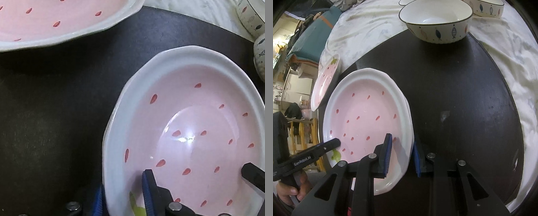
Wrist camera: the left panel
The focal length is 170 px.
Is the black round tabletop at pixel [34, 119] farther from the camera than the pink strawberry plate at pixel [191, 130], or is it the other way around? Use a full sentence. Of the black round tabletop at pixel [34, 119] and the pink strawberry plate at pixel [191, 130], the more remote from the camera is the pink strawberry plate.
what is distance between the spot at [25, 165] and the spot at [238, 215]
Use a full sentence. The distance separating the spot at [25, 165] and the spot at [238, 215] is roughly 217 mm.
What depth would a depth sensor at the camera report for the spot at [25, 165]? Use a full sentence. In camera coordinates, the spot at [25, 165] has a depth of 110 mm.
